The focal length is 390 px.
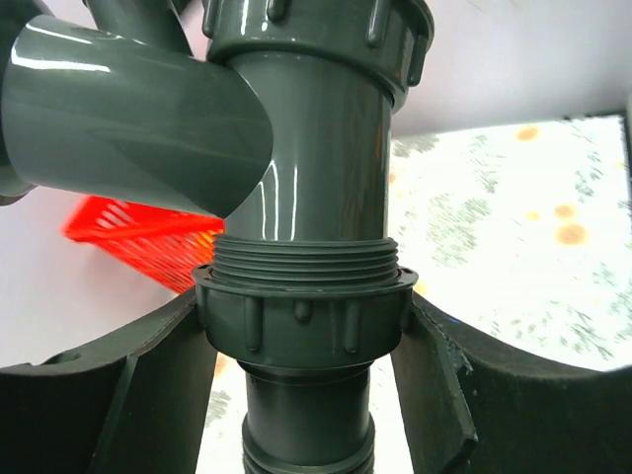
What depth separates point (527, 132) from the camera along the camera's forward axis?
63.2 cm

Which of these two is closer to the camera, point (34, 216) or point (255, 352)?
point (255, 352)

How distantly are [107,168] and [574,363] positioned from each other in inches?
18.70

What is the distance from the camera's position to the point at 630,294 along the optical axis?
421 millimetres

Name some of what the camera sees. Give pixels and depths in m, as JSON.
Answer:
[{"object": "dark grey T-shaped fitting", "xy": [316, 147], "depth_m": 0.096}, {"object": "ridged grey nut", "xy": [301, 317], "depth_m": 0.091}, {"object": "darker smooth collar", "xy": [307, 414], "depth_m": 0.103}]

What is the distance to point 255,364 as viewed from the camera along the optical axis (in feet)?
0.316

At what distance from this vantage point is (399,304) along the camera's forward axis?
106 millimetres

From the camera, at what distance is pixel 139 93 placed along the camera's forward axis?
89mm

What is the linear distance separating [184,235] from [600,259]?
0.505 meters

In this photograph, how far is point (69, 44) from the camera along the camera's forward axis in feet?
0.289

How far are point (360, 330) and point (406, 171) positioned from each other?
636 mm

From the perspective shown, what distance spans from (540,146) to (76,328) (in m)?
0.794

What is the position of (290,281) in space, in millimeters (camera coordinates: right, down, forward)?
(-4, 10, 92)

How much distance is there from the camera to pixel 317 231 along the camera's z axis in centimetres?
9.8

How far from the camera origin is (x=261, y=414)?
4.22 inches

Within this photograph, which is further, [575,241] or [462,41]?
[462,41]

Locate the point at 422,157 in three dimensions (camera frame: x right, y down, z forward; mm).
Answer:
(206, -150, 698)

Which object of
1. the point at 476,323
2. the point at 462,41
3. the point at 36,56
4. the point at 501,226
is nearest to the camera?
the point at 36,56
